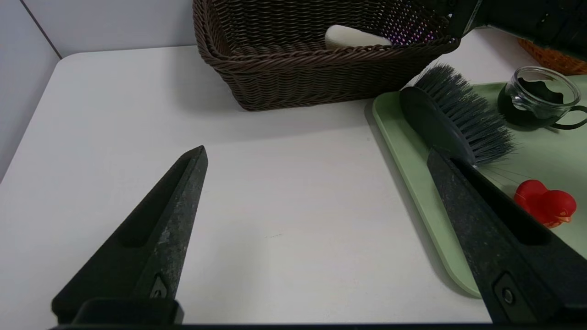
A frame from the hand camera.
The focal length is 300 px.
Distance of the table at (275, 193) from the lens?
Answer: 314 millimetres.
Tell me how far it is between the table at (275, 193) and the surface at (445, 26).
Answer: 284 millimetres.
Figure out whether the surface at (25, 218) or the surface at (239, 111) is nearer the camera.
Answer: The surface at (25, 218).
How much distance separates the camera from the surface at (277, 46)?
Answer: 459 millimetres.
